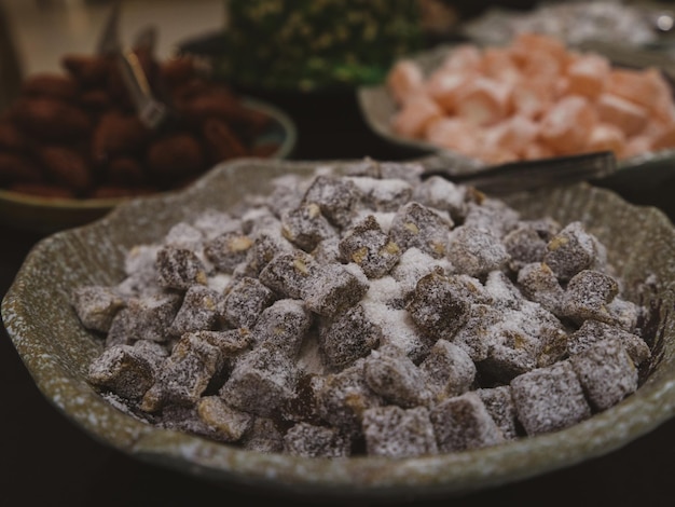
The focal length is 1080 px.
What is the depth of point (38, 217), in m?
0.564
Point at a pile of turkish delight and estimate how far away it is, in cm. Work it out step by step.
Pixel: (364, 318)
Edge pixels: (80, 318), (645, 318)
Apparent size = 645 - 80 = 565 px
Actual size ≈ 20.3 cm
Distance = focal length × actual size / apparent size = 1080 × 20.3 / 565 = 38.8 cm
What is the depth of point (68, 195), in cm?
57.1
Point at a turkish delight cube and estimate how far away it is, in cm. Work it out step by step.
Pixel: (607, 333)
Edge pixels: (572, 333), (648, 347)
Apparent size = √((648 - 572)² + (347 - 333)²) = 77 px
Actual size ≈ 2.7 cm
Distance = focal length × actual size / apparent size = 1080 × 2.7 / 77 = 37.9 cm
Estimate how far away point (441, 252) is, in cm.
41.3
